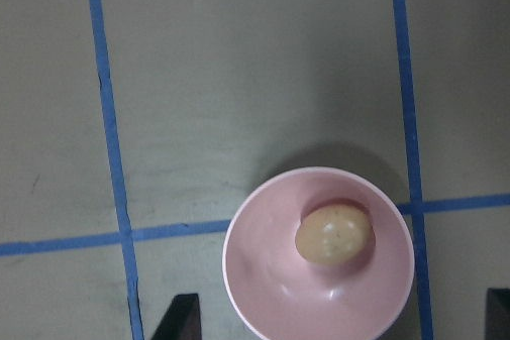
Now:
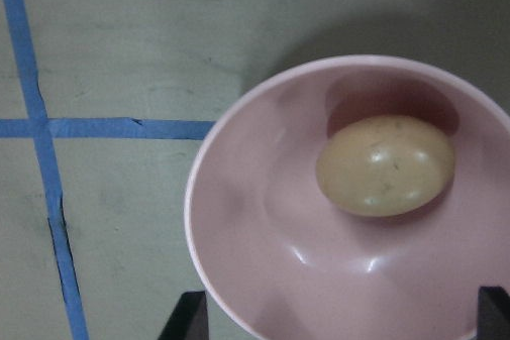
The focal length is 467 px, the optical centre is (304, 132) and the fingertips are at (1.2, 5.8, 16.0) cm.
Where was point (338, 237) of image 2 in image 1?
[311, 281]
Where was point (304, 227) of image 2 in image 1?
[290, 277]
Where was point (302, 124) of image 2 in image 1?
[284, 214]
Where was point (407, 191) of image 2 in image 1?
[346, 247]
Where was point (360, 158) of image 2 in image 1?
[319, 231]
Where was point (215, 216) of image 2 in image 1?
[238, 271]
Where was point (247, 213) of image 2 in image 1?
[257, 270]
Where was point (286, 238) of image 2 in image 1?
[280, 284]
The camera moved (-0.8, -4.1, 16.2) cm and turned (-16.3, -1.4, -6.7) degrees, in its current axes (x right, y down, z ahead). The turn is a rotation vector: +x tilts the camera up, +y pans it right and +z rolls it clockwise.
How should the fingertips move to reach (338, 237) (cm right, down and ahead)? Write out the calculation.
In image 1: (311, 281)
Lens distortion: small
Without the rotation = (311, 281) rotated by (16.3, 1.4, 6.7) degrees = (313, 144)
Parallax in y = 144 - 237 = -93 px
Pixels from centre = 144 - 132 = 12 px
Depth = (focal length × move down - pixels from centre × move ahead) / parallax = (467 × (-4.1) - 12 × 16.2) / (-93) = (-1914.7 - 194.4) / (-93) = -2109.1 / (-93) = 22.7 cm
Right of the camera = (x - centre x) × depth / focal length = (338 - 304) × 22.7 / 467 = 1.7 cm
Down from the camera = (y - centre y) × depth / focal length = (237 - 132) × 22.7 / 467 = 5.1 cm
From the fingertips = (right, down, depth) - fingertips = (1.7, 5.1, 22.7) - (1.2, 5.8, 16.0) = (0.5, -0.7, 6.7) cm
Between the fingers? no
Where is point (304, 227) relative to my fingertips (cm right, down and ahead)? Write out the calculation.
In image 1: (290, 277)
Lens distortion: small
Without the rotation = (290, 277) rotated by (16.3, 1.4, 6.7) degrees = (293, 138)
Parallax in y = 138 - 227 = -89 px
Pixels from centre = 138 - 132 = 6 px
Depth = (focal length × move down - pixels from centre × move ahead) / parallax = (467 × (-4.1) - 6 × 16.2) / (-89) = (-1914.7 - 97.2) / (-89) = -2011.9 / (-89) = 22.6 cm
Right of the camera = (x - centre x) × depth / focal length = (304 - 304) × 22.6 / 467 = 0.0 cm
Down from the camera = (y - centre y) × depth / focal length = (227 - 132) × 22.6 / 467 = 4.6 cm
From the fingertips = (right, down, depth) - fingertips = (0.0, 4.6, 22.6) - (1.2, 5.8, 16.0) = (-1.2, -1.2, 6.6) cm
Between the fingers? no
